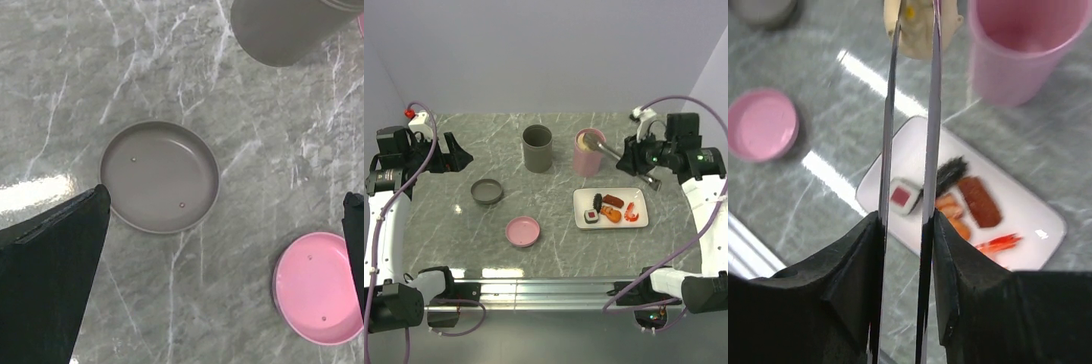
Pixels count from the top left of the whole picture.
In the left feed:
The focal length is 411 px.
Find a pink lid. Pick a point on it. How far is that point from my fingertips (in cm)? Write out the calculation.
Where the fingertips would meet: at (224, 200), depth ≈ 14.9 cm
Pink lid: at (317, 287), depth ≈ 44.1 cm
Forward = object depth - fingertip depth = 44.1 - 14.9 = 29.2 cm
Right of the fingertips ≈ 8.8 cm
Down from the fingertips ≈ 12.9 cm
Total distance = √(forward² + right² + down²) = √(29.2² + 8.8² + 12.9²) = 33.1 cm
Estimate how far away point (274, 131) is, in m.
0.47
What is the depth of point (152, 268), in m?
0.39
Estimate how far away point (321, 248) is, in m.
0.45
